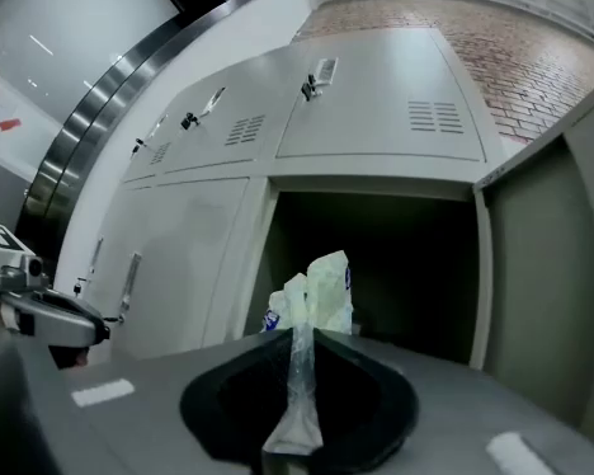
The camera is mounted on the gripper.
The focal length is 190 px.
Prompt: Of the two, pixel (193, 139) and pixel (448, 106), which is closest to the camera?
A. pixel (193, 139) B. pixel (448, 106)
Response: B

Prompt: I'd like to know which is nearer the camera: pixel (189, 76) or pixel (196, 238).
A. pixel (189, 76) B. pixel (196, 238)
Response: B

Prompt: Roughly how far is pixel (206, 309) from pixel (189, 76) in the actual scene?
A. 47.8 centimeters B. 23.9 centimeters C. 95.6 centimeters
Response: C

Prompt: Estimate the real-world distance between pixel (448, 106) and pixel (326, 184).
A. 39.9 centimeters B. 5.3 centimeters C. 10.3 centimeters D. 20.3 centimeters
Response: D

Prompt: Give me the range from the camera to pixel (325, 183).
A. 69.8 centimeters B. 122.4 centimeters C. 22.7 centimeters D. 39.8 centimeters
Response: C

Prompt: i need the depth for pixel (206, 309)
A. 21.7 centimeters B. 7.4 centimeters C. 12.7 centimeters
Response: A

